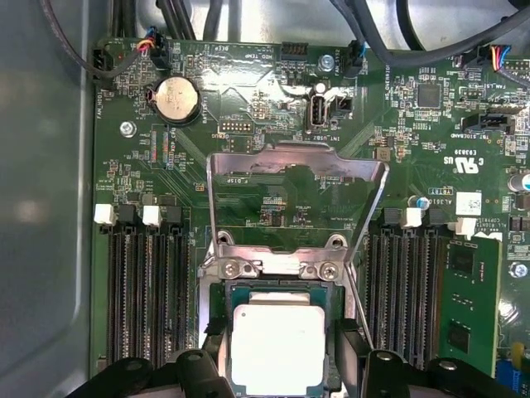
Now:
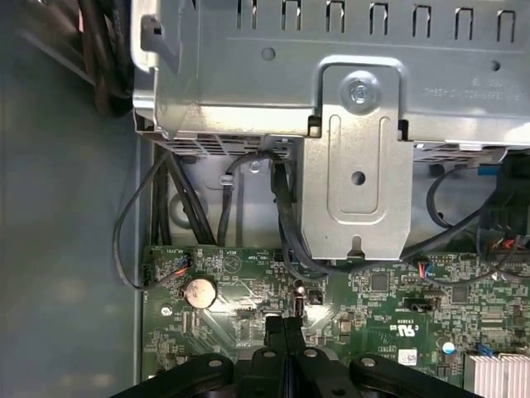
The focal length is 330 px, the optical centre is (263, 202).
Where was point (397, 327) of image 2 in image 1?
[453, 161]
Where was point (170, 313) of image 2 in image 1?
[133, 131]
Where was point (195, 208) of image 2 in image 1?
[172, 0]
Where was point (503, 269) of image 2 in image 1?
out of view
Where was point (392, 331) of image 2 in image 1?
[448, 165]
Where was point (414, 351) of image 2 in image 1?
[478, 195]
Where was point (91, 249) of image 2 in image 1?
out of view
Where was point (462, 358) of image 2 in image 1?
out of view
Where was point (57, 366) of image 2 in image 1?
out of view
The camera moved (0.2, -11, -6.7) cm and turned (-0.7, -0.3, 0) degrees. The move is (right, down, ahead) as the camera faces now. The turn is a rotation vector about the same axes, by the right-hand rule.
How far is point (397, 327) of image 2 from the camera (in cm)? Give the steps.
Match in image 1: (453, 161)
Lens distortion: small
Corrected for the turn = (453, 161) rotated by (0.7, 0.3, 0) degrees = (456, 157)
Parallax in y = 157 - 327 = -170 px
Pixels from centre = 157 - 202 = -45 px
Depth = (focal length × move down - pixels from centre × move ahead) / parallax = (330 × (-11) - (-45) × (-6.7)) / (-170) = (-3630 - 301.5) / (-170) = -3931.5 / (-170) = 23.1 cm
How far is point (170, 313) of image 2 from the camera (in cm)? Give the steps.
Match in image 1: (133, 131)
Lens distortion: small
Corrected for the turn = (133, 131) rotated by (0.7, 0.3, 0) degrees = (135, 127)
Parallax in y = 127 - 313 = -186 px
Pixels from centre = 127 - 202 = -75 px
Depth = (focal length × move down - pixels from centre × move ahead) / parallax = (330 × (-11) - (-75) × (-6.7)) / (-186) = (-3630 - 502.5) / (-186) = -4132.5 / (-186) = 22.2 cm
